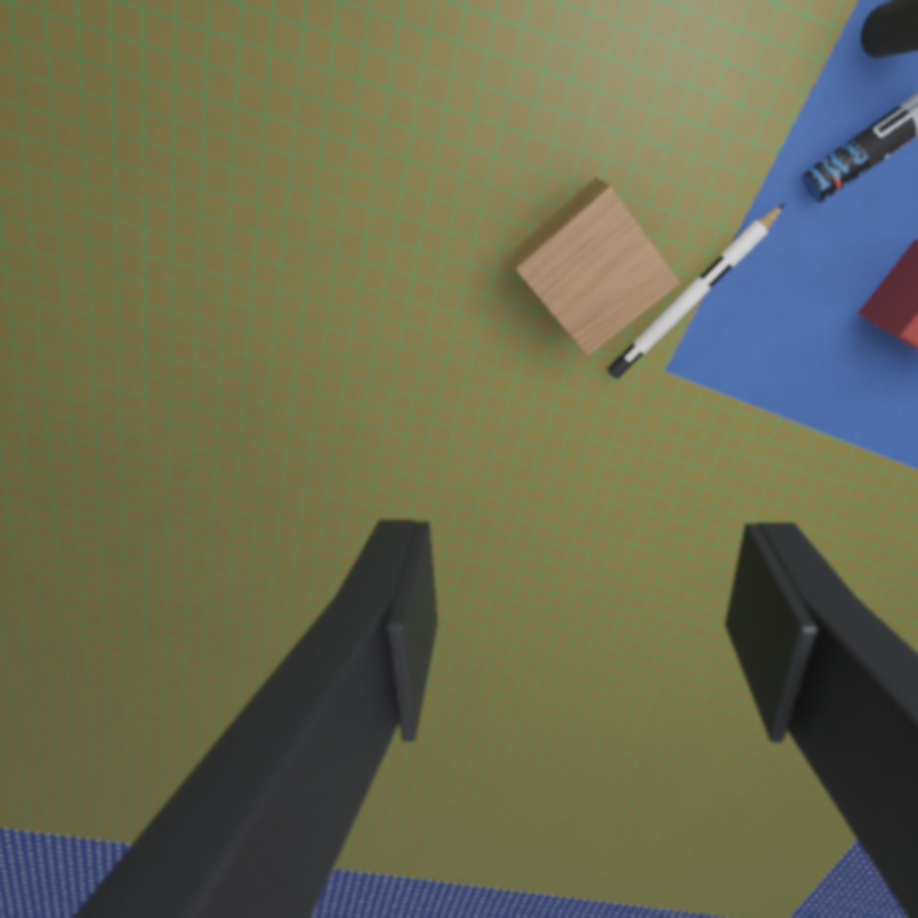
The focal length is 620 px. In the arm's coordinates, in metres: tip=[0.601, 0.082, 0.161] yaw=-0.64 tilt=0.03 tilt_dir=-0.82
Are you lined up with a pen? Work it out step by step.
Pen: at (693, 295)
Spot straight below the gripper: (539, 296)
Offset right in the picture ≈ 0.089 m
Offset up in the picture ≈ -0.011 m
Picture right, in the arm's axes = (cos(yaw), sin(yaw)) = (cos(-0.64), sin(-0.64)) = (0.802, -0.597)
Picture up, in the arm's axes = (-sin(yaw), cos(yaw)) = (0.597, 0.802)
Move = offset right × picture right + offset up × picture up = 0.089 × (0.802, -0.597) + (-0.011) × (0.597, 0.802) = (0.065, -0.062) m
Target = tip + move = (0.601, 0.082) + (0.065, -0.062) = (0.666, 0.020) m
Length of the move = √(0.065² + (-0.062)²) = 0.090 m
Lined up (within 0.02 m)? 0.090 ≥ 0.02, so no
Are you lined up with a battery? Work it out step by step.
Battery: at (874, 144)
Spot straight below the gripper: (539, 296)
Offset right in the picture ≈ 0.167 m
Offset up in the picture ≈ 0.065 m
Picture right, in the arm's axes = (cos(yaw), sin(yaw)) = (cos(-0.64), sin(-0.64)) = (0.802, -0.597)
Picture up, in the arm's axes = (-sin(yaw), cos(yaw)) = (0.597, 0.802)
Move = offset right × picture right + offset up × picture up = 0.167 × (0.802, -0.597) + 0.065 × (0.597, 0.802) = (0.173, -0.048) m
Target = tip + move = (0.601, 0.082) + (0.173, -0.048) = (0.774, 0.034) m
Length of the move = √(0.173² + (-0.048)²) = 0.180 m
Lined up (within 0.02 m)? 0.180 ≥ 0.02, so no
